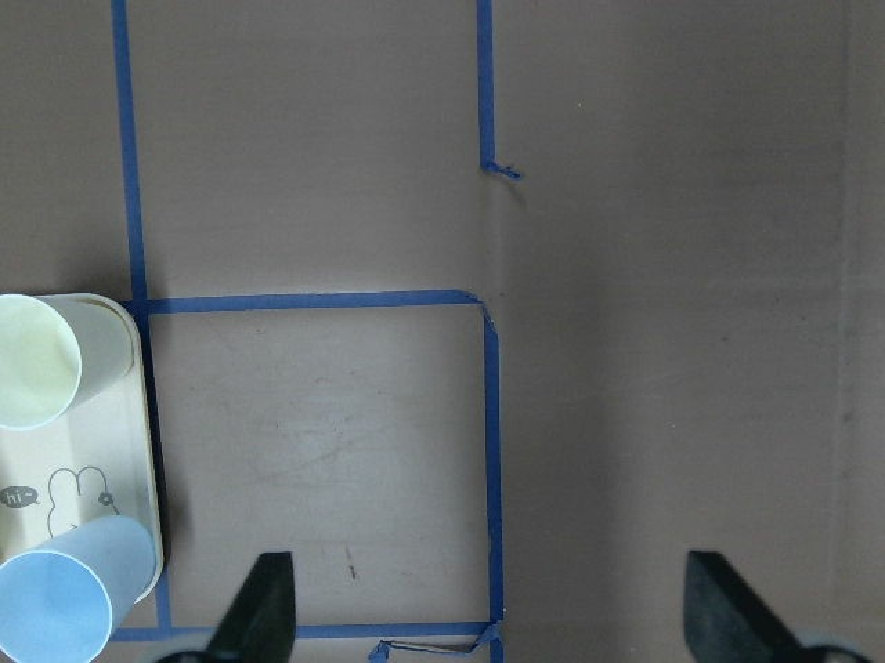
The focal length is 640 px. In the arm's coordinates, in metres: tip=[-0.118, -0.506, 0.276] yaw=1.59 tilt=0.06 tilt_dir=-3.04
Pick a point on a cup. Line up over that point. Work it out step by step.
Cup: at (69, 590)
Where the gripper would land: (469, 394)
Gap right in the picture ≈ -0.273 m
Gap up in the picture ≈ -0.123 m
Picture right, in the arm's axes = (cos(yaw), sin(yaw)) = (cos(1.59), sin(1.59)) = (-0.019, 1.000)
Picture up, in the arm's axes = (-sin(yaw), cos(yaw)) = (-1.000, -0.019)
Move = gap right · picture right + gap up · picture up = -0.273 · (-0.019, 1.000) + (-0.123) · (-1.000, -0.019) = (0.128, -0.271) m
New position = tip + move = (-0.118, -0.506) + (0.128, -0.271) = (0.010, -0.777) m
Length of the move = √(0.128² + (-0.271)²) = 0.300 m
Lined up already (within 0.02 m)? 0.300 ≥ 0.02, so no
